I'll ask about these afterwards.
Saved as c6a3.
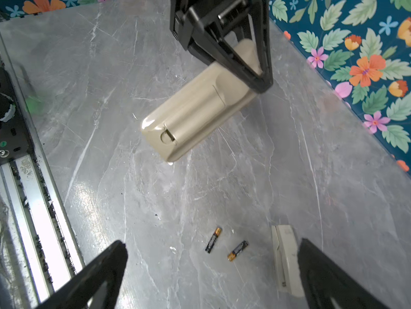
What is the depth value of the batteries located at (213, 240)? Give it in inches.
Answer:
Approximately 12.5 inches.
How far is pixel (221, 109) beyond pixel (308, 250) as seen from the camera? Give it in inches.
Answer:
Approximately 3.0 inches.
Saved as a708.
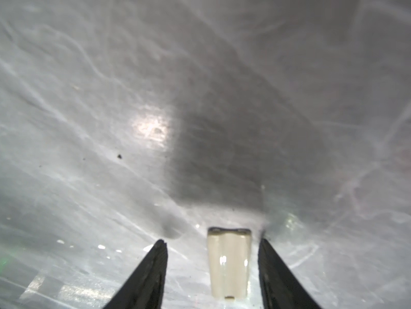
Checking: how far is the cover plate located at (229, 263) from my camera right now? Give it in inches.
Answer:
Approximately 4.0 inches.
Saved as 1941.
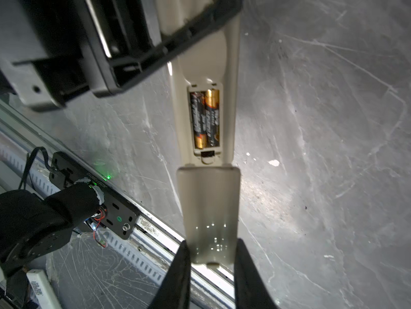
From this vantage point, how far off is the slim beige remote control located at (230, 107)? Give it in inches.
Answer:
Approximately 5.0 inches.
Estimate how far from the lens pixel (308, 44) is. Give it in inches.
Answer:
Approximately 7.2 inches.
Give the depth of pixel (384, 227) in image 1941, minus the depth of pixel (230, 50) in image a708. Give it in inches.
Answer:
6.4 inches.
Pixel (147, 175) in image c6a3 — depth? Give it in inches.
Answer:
Approximately 13.6 inches.
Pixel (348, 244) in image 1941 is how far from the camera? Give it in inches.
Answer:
Approximately 9.0 inches.
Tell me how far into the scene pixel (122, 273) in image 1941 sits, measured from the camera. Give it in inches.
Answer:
Approximately 15.0 inches.
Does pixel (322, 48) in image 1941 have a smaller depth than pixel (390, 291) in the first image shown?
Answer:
Yes.
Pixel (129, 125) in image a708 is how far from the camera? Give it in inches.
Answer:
Approximately 2.6 inches.
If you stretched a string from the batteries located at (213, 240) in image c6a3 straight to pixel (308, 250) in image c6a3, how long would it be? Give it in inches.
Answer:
Approximately 10.1 inches.
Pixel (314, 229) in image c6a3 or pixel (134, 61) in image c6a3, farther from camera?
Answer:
Pixel (134, 61) in image c6a3.
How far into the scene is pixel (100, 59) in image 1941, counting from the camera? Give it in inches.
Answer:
Approximately 3.1 inches.
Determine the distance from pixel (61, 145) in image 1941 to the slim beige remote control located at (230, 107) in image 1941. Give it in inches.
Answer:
Approximately 14.5 inches.
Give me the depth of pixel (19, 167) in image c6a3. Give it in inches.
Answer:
Approximately 12.5 inches.
